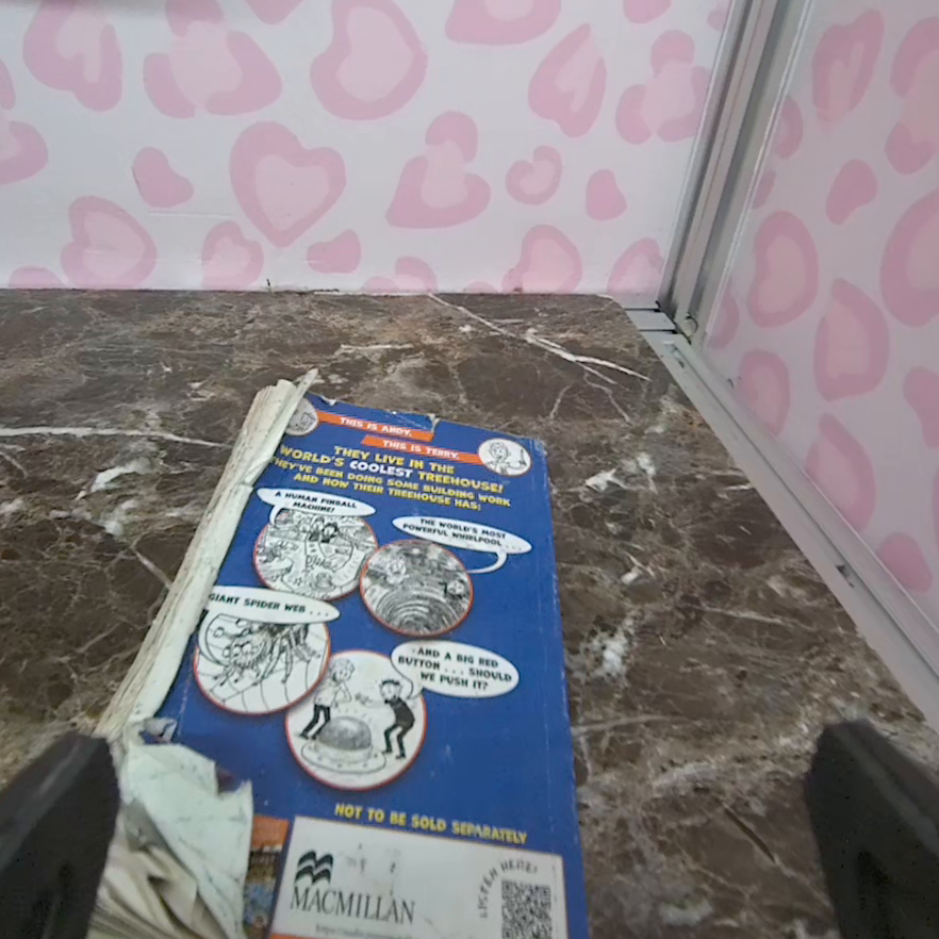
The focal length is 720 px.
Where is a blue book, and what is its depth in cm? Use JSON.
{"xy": [368, 687], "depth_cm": 20.7}
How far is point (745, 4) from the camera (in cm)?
45.0
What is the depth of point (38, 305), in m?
0.419
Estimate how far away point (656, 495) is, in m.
0.332
